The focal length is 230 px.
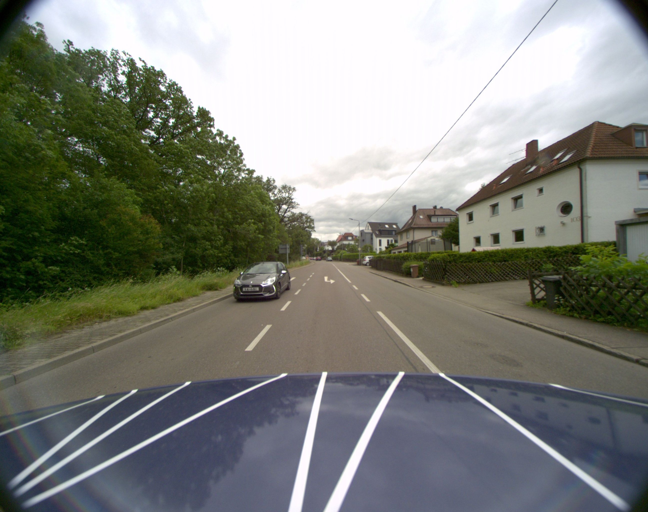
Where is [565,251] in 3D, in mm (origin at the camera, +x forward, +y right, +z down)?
(11472, 12134, -358)

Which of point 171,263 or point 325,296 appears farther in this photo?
point 171,263

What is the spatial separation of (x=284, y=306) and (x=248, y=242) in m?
20.7

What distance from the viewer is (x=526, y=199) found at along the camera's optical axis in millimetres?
18190

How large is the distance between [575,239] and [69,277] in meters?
27.4

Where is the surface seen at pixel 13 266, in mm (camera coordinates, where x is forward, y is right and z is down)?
(8180, -11209, 276)

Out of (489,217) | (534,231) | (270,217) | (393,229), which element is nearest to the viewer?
(534,231)

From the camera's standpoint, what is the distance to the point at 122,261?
11211 millimetres

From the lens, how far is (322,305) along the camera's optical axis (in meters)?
7.94

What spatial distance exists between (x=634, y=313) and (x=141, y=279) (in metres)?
18.0

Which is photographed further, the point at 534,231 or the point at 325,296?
the point at 534,231

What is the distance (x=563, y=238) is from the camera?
15.4 metres

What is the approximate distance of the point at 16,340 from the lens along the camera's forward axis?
4.08 metres

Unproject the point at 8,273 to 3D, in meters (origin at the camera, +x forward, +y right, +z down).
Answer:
(7.84, -10.92, 0.52)

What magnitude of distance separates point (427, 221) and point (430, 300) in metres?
38.5

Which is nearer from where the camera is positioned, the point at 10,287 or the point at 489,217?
the point at 10,287

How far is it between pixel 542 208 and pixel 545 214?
51 centimetres

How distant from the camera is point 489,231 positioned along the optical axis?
22.3 meters

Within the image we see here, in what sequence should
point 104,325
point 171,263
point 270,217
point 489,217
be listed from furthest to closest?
point 270,217 > point 489,217 > point 171,263 > point 104,325

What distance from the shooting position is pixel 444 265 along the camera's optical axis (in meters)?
12.1

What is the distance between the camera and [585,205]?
14.0 metres

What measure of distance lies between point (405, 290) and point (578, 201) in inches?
530

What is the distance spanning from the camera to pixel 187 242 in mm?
18842
